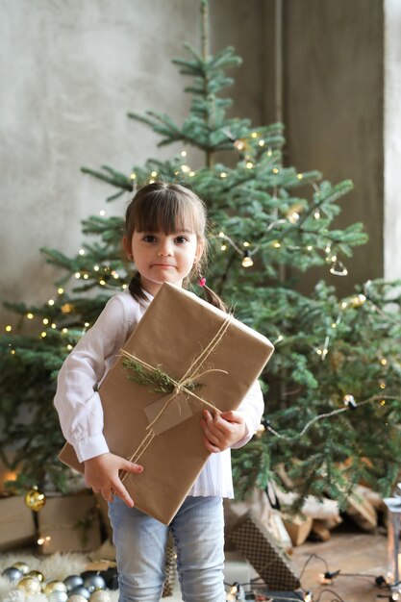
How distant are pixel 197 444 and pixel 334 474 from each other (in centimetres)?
111

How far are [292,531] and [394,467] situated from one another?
578 mm

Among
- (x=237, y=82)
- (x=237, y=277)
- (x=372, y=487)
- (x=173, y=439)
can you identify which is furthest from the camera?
(x=237, y=82)

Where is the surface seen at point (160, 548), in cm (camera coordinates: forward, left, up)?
(129, 8, -49)

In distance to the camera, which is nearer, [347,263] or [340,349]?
[340,349]

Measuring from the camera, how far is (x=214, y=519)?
1.31 meters

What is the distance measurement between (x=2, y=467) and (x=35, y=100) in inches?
65.8

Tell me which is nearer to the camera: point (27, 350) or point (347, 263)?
point (27, 350)

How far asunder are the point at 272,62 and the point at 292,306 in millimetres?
1560

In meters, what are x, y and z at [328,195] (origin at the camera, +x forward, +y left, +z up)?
(2.41, -0.48, 0.39)

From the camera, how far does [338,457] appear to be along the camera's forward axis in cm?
230

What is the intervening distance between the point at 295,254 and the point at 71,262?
0.88 metres

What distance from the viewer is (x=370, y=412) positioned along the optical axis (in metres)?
2.42

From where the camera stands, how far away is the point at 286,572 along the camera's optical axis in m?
2.09

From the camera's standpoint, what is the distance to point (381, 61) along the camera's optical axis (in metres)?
2.87

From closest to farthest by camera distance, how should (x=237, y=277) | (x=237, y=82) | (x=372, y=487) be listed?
(x=372, y=487) < (x=237, y=277) < (x=237, y=82)

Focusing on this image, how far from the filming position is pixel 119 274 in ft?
9.36

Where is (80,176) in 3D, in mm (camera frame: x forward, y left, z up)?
(3109, 577, 598)

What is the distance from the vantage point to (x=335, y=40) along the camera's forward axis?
3.18 m

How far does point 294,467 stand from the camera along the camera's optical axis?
2.28m

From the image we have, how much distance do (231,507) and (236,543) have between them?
0.82 ft

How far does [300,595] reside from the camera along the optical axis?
6.75ft

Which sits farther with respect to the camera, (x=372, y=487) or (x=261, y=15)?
(x=261, y=15)
